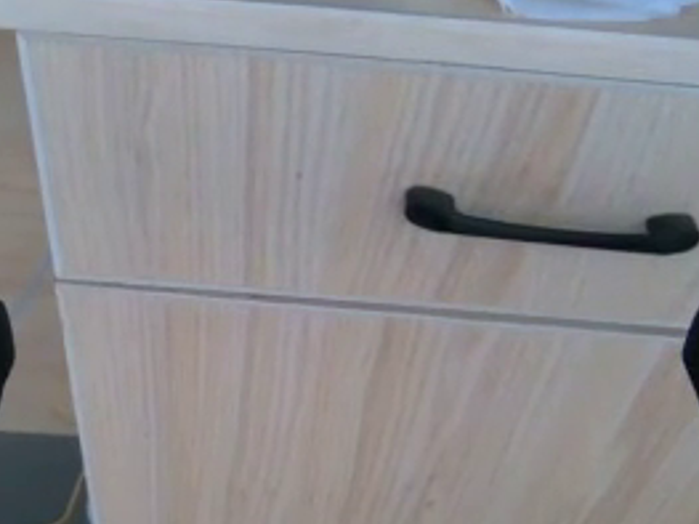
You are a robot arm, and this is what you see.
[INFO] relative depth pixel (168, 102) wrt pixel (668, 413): -14.3 centimeters.
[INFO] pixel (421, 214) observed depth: 38.2 centimeters.
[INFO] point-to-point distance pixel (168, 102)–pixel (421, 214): 11.3 centimeters.
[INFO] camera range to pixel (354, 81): 35.0 centimeters.
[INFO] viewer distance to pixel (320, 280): 42.0 centimeters.
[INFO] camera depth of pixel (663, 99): 36.3 centimeters.
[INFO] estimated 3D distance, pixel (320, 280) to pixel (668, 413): 21.6 centimeters.
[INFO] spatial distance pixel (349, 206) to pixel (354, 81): 6.1 centimeters.
